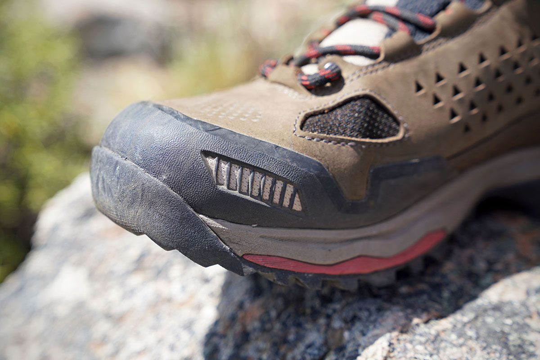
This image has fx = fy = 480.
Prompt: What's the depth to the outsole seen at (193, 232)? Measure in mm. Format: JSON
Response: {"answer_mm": 174}

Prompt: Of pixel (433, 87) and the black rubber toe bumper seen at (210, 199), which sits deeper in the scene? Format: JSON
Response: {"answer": "pixel (433, 87)"}

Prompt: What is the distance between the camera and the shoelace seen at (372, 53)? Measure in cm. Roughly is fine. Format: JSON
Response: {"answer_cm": 20}

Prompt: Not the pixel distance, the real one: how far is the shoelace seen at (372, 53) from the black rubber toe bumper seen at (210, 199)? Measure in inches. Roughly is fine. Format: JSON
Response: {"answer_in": 4}

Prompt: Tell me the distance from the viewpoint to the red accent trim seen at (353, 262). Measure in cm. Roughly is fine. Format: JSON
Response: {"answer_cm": 20}

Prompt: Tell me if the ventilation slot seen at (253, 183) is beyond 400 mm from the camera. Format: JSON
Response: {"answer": false}

